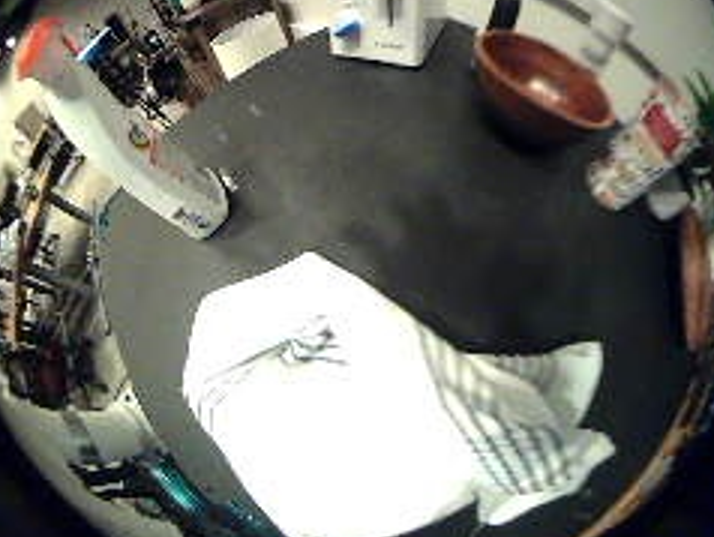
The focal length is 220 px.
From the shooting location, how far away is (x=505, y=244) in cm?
19.6

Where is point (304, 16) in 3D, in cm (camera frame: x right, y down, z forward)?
(-24.7, -108.7, 57.3)

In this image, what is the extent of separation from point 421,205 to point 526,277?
0.126 metres

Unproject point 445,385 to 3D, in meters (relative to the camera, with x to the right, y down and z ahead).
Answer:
(0.049, 0.069, 0.121)

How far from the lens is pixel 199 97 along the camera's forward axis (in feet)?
3.372

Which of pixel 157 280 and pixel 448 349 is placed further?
pixel 157 280

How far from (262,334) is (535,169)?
336 mm

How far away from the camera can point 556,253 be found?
0.616ft

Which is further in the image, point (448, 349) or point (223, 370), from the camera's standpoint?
point (223, 370)

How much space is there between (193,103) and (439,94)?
5.586 ft

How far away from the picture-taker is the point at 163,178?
0.449 ft

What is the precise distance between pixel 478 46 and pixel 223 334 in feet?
1.255

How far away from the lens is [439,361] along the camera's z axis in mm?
130

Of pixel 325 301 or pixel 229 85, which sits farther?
pixel 229 85

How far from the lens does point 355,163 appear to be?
0.748ft

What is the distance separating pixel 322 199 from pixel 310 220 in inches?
1.01

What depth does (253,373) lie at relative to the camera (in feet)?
0.586

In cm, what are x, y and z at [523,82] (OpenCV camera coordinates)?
(24.3, -24.3, 19.6)

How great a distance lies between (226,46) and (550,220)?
3.185ft

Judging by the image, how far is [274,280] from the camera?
20.1 centimetres

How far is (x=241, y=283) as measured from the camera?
0.663ft

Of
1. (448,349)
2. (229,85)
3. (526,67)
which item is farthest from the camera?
(229,85)

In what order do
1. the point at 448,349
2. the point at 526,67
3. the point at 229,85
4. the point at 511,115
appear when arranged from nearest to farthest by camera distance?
the point at 448,349, the point at 511,115, the point at 526,67, the point at 229,85
